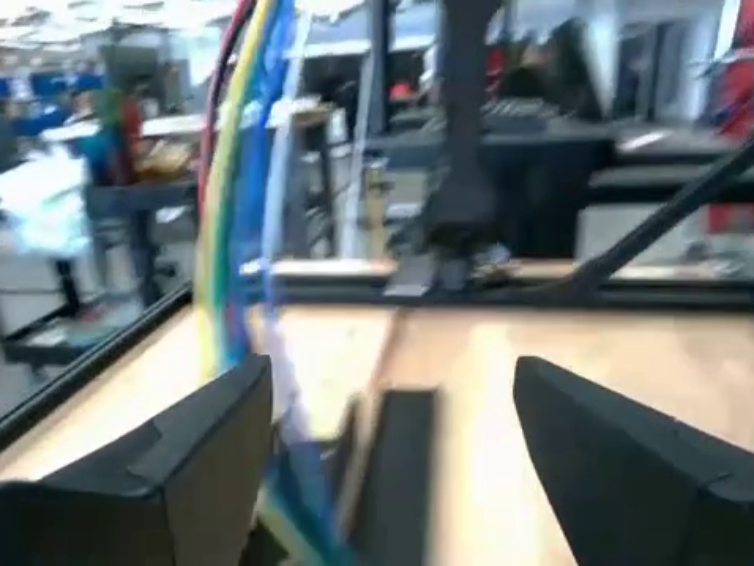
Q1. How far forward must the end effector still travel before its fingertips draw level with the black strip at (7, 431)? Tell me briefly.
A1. About 256 mm.

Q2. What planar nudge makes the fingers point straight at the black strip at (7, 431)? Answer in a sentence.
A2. You'd go 295 mm to the left and 199 mm down.

